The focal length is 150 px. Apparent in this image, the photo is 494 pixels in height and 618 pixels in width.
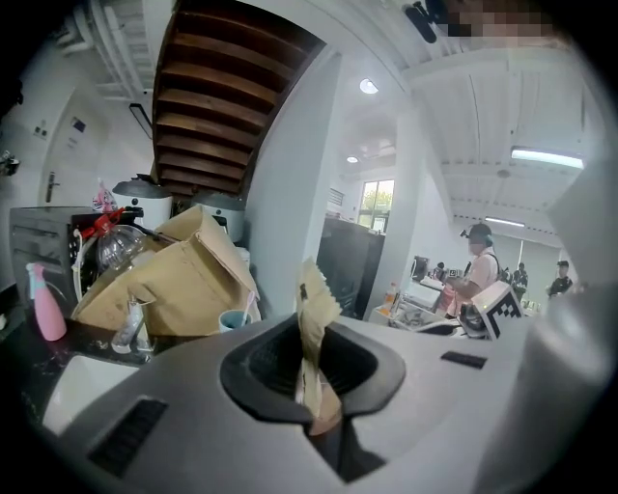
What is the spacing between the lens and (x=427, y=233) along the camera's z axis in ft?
12.856

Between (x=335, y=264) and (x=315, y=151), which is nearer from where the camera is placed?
(x=315, y=151)

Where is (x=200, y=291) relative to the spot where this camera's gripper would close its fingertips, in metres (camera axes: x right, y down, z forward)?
(-0.288, 0.069, 0.205)

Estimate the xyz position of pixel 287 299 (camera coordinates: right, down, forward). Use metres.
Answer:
(-0.132, 0.335, 0.845)

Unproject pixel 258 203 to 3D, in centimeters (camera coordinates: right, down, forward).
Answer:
(-62.7, -51.5, 170.8)

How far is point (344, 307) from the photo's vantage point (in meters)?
1.095

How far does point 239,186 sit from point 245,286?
2.233 m

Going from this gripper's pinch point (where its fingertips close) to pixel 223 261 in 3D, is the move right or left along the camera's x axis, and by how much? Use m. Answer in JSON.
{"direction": "left", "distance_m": 0.208}

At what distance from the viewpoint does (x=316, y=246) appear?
794mm

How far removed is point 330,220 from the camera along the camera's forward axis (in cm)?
98.4

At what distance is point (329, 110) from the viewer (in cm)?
70.1

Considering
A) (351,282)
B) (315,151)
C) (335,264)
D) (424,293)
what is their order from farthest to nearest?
1. (424,293)
2. (351,282)
3. (335,264)
4. (315,151)

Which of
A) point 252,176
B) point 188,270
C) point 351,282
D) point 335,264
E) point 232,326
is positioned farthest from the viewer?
point 252,176

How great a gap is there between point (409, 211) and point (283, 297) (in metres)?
1.229

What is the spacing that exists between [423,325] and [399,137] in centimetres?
179.8

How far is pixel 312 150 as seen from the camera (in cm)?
80.2

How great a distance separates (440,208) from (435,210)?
171 mm

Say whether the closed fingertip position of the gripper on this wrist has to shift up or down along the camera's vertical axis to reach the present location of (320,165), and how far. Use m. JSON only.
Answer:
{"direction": "up", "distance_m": 0.478}

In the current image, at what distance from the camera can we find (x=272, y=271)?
1.075 m

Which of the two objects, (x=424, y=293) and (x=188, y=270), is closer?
(x=188, y=270)

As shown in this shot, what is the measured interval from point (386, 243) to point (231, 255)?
4.179 ft

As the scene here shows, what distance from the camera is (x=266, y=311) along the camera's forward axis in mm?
1116

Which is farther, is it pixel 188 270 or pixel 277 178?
pixel 277 178

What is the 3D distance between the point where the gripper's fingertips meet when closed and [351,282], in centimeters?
111.3

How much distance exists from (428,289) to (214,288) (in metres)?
2.135

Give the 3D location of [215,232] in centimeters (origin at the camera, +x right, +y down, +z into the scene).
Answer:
(-31.4, -4.2, 44.1)

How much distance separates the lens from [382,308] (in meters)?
0.881
